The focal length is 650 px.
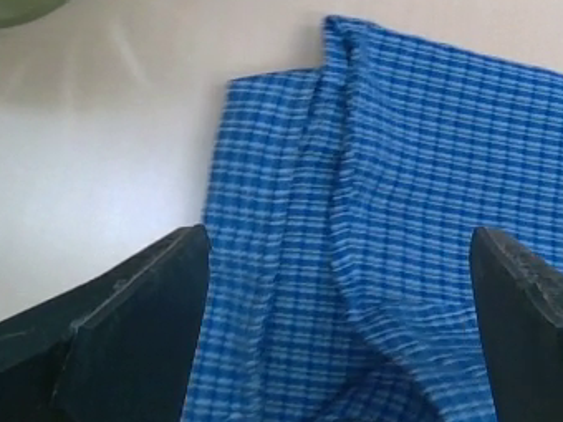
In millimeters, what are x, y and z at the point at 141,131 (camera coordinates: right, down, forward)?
(-62, -36, 300)

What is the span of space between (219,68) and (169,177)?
0.184 feet

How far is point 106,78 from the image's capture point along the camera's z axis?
301 mm

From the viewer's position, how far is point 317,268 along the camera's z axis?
0.957 feet

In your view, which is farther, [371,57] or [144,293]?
[371,57]

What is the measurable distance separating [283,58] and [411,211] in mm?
95

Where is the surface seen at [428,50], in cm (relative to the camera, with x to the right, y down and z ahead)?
(7.2, -7.9, 30.8)

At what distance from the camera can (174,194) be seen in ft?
0.981

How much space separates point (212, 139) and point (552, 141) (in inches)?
6.54

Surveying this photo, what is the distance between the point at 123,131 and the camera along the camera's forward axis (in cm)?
29.9

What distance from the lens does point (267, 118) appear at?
288mm

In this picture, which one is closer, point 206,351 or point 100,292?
point 100,292

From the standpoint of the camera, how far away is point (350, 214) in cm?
29.2

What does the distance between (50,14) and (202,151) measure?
9.2cm

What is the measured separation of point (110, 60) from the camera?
30.1 cm

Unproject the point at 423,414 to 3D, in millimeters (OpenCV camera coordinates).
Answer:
(62, 89, 284)

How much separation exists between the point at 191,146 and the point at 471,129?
133 mm

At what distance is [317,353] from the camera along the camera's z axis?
0.290 meters

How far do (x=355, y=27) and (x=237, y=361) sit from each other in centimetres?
16.0

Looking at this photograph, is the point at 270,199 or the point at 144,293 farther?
the point at 270,199

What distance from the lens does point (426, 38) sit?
12.21 inches
